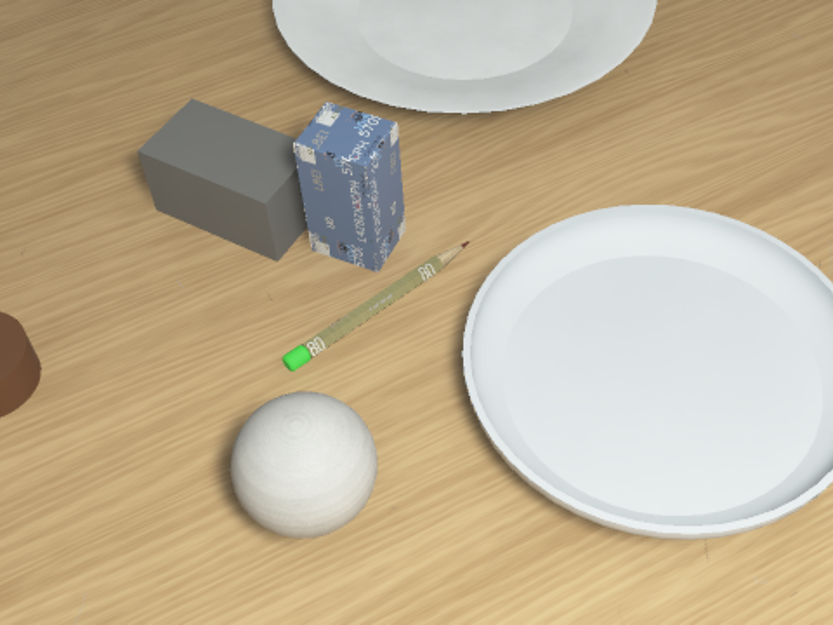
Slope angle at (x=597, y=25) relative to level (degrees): 21 degrees
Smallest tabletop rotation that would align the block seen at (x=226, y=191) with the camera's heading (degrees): 57 degrees
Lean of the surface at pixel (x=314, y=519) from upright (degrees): 8 degrees
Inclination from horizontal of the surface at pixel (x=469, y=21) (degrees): 0 degrees
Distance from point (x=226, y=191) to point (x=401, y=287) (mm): 92 mm
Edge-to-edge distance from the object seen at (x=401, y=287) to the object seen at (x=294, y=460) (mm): 40 mm
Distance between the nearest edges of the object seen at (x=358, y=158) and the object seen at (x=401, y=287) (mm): 13 mm
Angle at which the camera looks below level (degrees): 51 degrees
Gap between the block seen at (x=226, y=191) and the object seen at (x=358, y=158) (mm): 8 mm
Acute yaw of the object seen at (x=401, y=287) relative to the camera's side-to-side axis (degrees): 40 degrees
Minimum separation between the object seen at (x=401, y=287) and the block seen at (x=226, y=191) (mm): 51 mm
